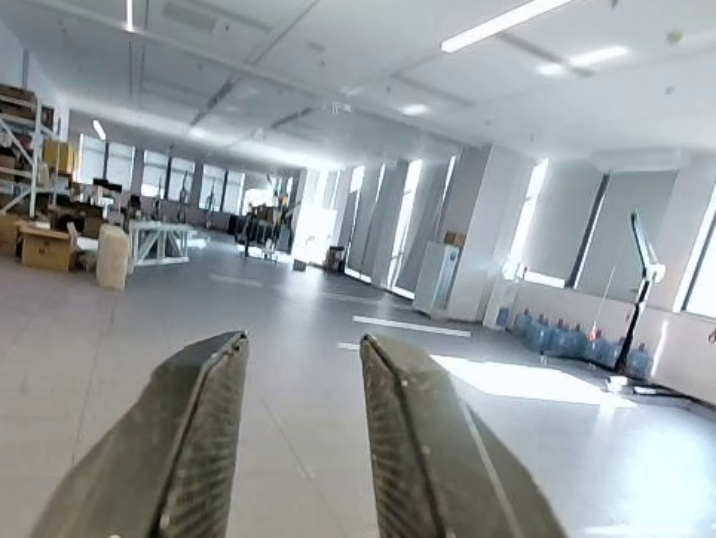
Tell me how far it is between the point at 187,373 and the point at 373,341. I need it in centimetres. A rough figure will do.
3 cm
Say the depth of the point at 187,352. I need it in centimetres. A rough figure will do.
7 cm
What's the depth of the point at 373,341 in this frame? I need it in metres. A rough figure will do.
0.08 m
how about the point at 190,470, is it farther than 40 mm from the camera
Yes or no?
Yes
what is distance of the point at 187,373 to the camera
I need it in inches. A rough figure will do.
3 in
